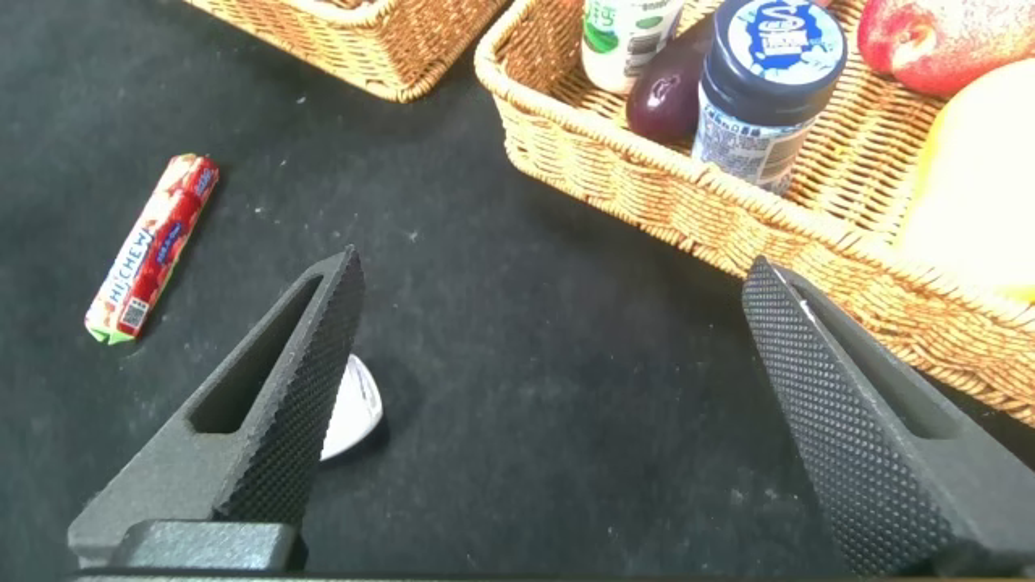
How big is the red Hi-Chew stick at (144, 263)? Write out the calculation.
Actual size: about 13.3 cm
Edges: (103, 341), (203, 156)
Apparent size = sqrt((203 - 103)^2 + (341 - 156)^2) = 210 px
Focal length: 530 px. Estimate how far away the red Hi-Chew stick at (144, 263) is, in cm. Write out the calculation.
Depth = focal length * actual size / apparent size = 530 * 13.3 / 210 = 33.6 cm
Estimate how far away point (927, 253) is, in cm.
19.8
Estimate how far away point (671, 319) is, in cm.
25.1
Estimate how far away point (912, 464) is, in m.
0.07
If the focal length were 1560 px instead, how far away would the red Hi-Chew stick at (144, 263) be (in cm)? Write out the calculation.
Depth = focal length * actual size / apparent size = 1560 * 13.3 / 210 = 98.8 cm
